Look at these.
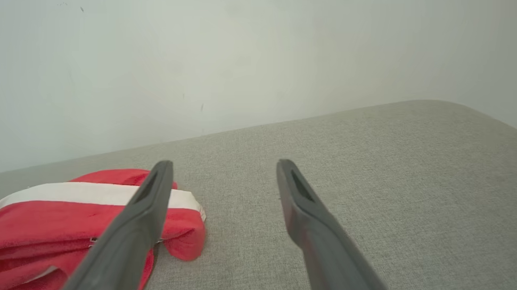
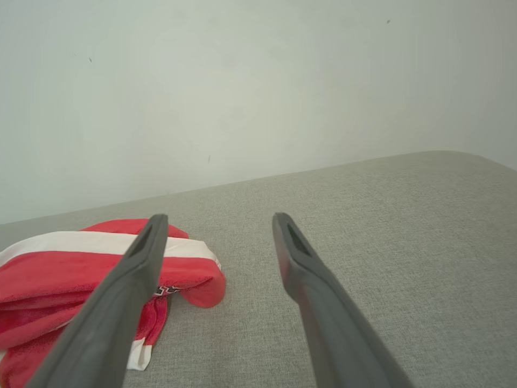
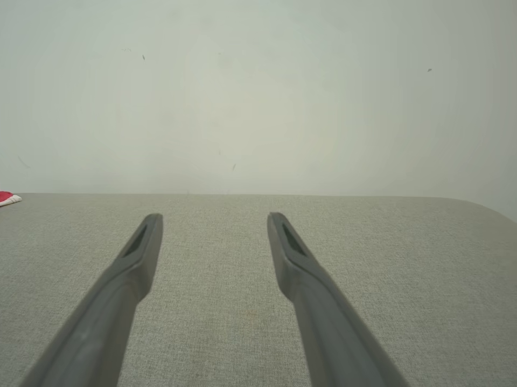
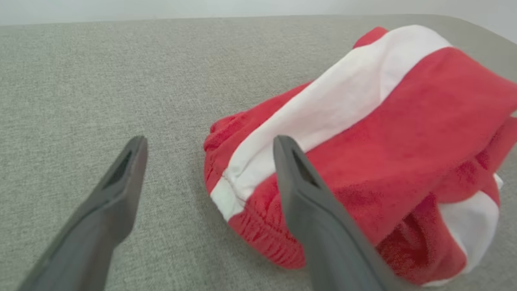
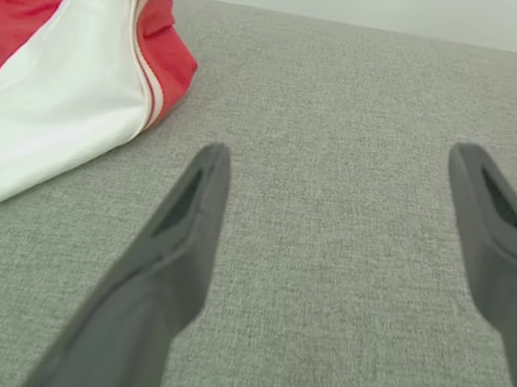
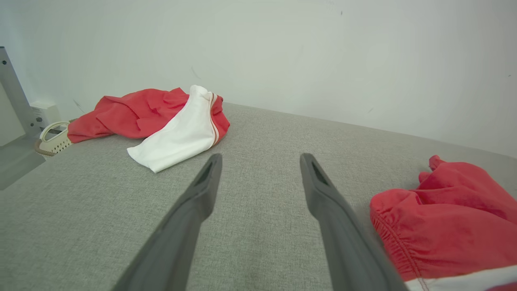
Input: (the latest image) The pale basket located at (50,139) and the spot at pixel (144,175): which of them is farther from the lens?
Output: pale basket located at (50,139)
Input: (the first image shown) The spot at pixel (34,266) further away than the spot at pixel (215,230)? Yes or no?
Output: no
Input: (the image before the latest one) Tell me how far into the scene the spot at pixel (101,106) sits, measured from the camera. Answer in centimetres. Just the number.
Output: 25
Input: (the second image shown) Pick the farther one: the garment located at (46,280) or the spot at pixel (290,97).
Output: spot at pixel (290,97)
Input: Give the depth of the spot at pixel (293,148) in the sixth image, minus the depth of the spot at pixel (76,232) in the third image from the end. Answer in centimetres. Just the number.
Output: 23
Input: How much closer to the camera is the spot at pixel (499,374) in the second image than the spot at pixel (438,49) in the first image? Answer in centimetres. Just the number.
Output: 39
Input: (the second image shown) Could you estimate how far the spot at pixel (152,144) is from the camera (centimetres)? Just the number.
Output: 55
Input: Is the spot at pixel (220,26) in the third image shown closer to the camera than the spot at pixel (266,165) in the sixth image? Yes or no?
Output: no
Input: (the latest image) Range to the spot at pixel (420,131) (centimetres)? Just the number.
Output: 62
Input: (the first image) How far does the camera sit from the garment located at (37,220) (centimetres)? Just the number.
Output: 16
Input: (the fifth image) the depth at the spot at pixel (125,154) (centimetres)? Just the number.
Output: 26
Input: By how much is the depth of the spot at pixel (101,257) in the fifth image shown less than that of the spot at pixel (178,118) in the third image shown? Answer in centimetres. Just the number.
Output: 34
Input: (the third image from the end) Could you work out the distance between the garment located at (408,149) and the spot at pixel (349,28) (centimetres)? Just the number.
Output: 36
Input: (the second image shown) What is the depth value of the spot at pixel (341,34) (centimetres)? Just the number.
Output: 49
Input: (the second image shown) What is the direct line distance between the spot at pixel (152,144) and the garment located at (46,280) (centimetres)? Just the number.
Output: 43
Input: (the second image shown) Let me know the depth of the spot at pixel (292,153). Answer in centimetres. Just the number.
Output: 58
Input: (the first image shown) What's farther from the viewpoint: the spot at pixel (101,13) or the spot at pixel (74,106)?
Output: spot at pixel (74,106)
